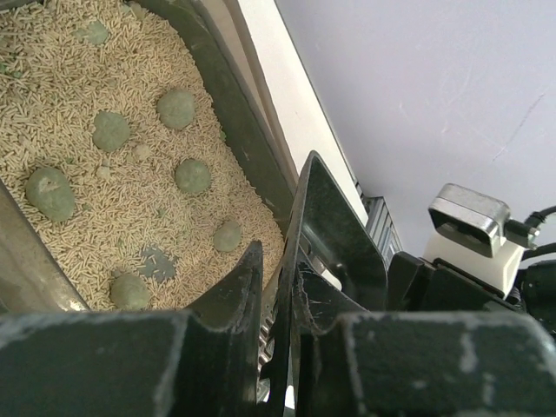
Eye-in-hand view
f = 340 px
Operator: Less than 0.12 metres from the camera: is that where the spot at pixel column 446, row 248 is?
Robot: No
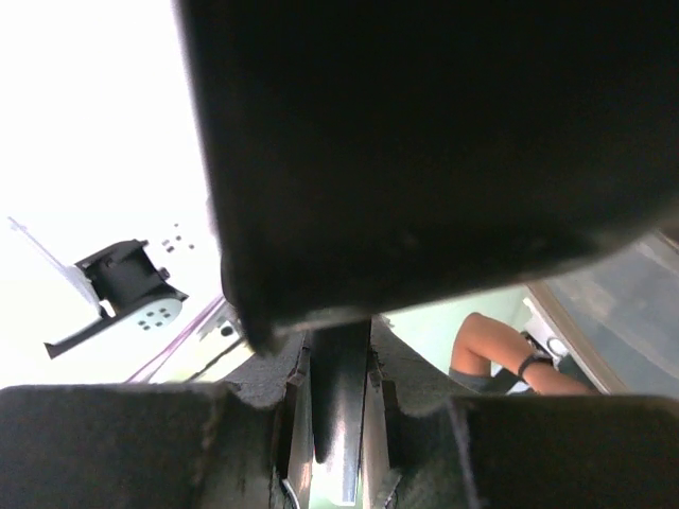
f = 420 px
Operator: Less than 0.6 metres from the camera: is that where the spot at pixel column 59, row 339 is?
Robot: Yes
